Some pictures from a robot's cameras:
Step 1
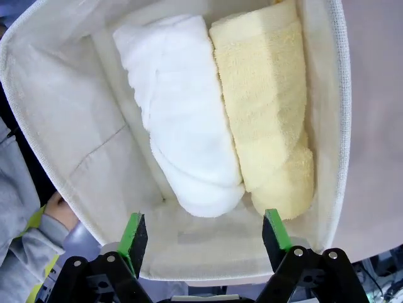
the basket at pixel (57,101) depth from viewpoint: 174mm
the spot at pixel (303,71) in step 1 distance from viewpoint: 167mm
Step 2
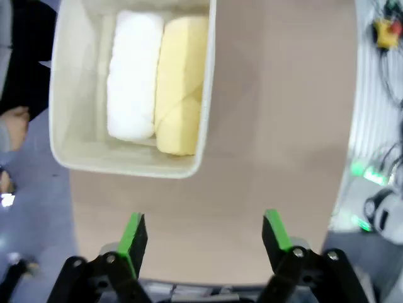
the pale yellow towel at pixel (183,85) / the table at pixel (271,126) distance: 189mm
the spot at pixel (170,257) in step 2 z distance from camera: 473mm
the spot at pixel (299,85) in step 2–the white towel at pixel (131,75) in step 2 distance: 307mm
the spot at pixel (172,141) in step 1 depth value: 211mm
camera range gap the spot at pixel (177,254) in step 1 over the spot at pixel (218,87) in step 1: 68mm
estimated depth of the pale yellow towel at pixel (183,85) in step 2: 326mm
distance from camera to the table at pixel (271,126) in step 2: 418mm
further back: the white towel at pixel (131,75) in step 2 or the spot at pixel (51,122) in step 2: the white towel at pixel (131,75) in step 2
